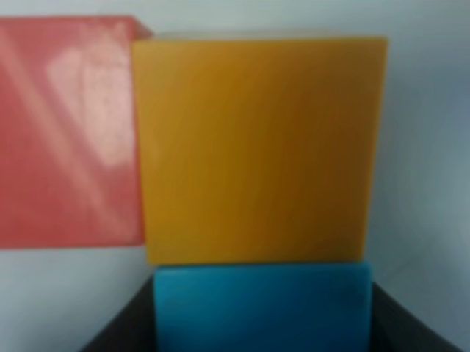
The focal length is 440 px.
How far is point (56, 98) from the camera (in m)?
0.087
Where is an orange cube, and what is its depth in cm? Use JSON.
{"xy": [257, 147], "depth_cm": 8.7}
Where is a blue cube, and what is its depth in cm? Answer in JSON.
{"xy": [262, 303], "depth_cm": 9.3}
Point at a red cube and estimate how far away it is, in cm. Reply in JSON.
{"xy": [67, 132], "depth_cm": 8.8}
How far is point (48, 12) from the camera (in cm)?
10.7
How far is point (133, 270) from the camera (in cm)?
11.8
